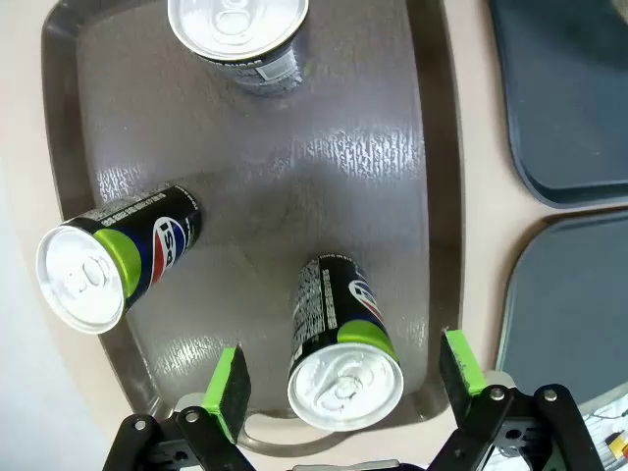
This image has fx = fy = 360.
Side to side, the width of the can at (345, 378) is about 5 cm.
